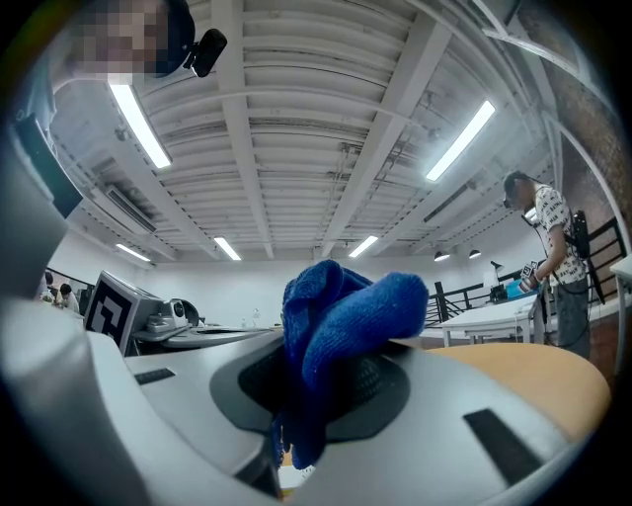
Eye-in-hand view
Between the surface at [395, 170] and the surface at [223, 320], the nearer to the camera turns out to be the surface at [395, 170].
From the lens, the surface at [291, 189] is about 2.25 m away.
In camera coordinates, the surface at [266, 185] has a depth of 2.12 m.
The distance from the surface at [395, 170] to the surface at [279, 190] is 1.84 m.
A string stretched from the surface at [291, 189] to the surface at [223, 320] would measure 3.36 m.
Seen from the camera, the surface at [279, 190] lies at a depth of 2.24 m.
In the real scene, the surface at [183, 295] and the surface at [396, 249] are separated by 6.29 m, point to point.
